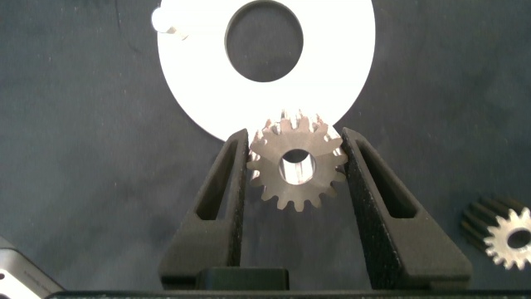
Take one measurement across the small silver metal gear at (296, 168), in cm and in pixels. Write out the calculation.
Physical size ≈ 3.7 cm
Endpoints: (292, 201), (303, 114)
Size in the image = √((303 − 292)² + (201 − 114)²) = 88 px
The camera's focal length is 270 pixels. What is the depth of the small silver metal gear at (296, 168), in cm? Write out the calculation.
Distance from the camera = focal length × physical size ÷ size in the image = 270 × 3.7 ÷ 88 = 11.4 cm
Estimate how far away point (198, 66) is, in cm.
17.9
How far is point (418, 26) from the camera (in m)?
0.168
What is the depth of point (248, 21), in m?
0.174
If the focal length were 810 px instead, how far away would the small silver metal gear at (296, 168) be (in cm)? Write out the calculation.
Distance from the camera = focal length × physical size ÷ size in the image = 810 × 3.7 ÷ 88 = 34.1 cm
